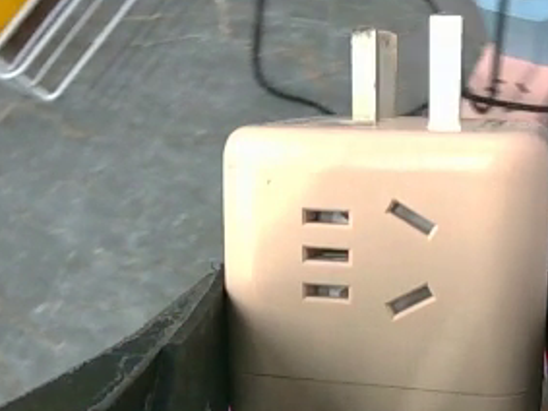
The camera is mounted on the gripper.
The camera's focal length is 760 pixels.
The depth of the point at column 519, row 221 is 0.116 meters.
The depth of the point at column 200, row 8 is 0.538 meters.
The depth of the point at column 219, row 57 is 0.512 meters.
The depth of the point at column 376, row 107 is 0.144 meters.
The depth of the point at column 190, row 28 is 0.534 meters.
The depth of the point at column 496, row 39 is 0.364 meters.
